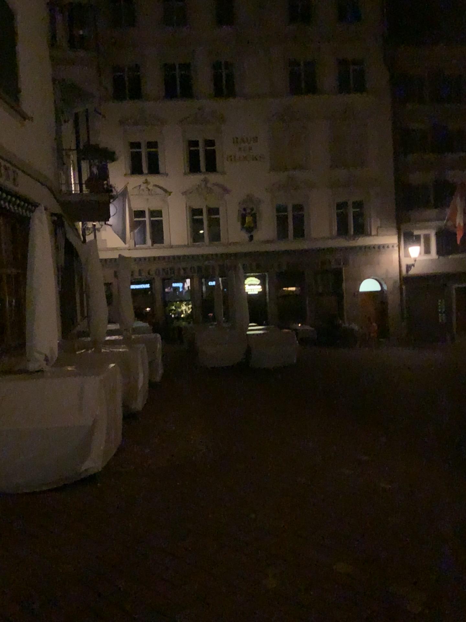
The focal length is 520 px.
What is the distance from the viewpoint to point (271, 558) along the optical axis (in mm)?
3127

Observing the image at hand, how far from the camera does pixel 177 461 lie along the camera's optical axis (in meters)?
4.94

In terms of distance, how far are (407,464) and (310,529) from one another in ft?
5.84

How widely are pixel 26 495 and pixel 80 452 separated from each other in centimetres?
50

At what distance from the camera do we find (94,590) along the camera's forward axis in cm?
278

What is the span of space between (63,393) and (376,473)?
112 inches

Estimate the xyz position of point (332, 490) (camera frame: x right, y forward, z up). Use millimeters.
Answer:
(831, 4266, -1541)

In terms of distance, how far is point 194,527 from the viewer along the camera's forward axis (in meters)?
3.54

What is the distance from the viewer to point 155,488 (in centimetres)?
425

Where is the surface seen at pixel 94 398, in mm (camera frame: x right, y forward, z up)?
(-1136, 4266, -779)

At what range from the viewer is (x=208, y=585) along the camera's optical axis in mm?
2830

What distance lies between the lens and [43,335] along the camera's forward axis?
4.70 m

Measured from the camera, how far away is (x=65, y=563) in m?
3.06

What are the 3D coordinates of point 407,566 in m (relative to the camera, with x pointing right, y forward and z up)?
(1.06, 3.11, -1.57)

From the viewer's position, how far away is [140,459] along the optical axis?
499 cm
